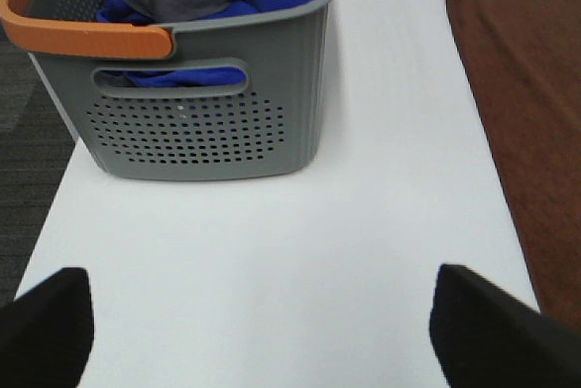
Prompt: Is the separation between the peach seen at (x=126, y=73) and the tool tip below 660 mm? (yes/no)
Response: I can't tell, because I don't see any peach.

